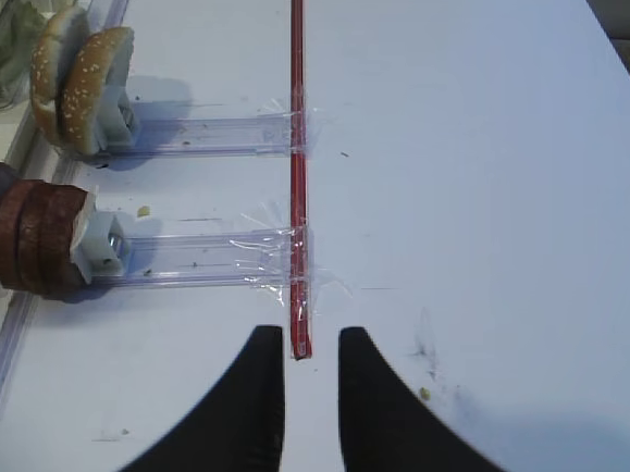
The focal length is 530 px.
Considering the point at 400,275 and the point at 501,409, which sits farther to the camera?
the point at 400,275

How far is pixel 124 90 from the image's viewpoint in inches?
14.48

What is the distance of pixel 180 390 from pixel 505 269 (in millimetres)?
203

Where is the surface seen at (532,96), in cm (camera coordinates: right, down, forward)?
(17.0, -10.9, 41.5)

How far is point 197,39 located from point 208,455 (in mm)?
450

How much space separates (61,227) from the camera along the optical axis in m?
0.284

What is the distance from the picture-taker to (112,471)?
26.5 centimetres

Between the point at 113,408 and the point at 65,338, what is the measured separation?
53mm

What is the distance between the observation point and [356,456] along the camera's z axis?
9.0 cm

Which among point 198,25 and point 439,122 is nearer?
point 439,122

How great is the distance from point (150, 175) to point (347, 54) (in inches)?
7.73

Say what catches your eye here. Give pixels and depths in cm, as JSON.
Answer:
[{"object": "patties", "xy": [26, 238], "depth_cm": 27.7}, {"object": "red strip", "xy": [296, 161], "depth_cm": 38.0}]

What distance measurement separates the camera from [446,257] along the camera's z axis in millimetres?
332

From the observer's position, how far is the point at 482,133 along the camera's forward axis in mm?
393

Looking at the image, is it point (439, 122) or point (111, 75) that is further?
point (439, 122)

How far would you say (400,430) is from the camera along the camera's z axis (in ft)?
0.255

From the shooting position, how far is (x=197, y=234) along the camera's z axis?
13.60 inches

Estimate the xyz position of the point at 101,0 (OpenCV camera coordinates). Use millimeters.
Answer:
(-202, -223, 499)
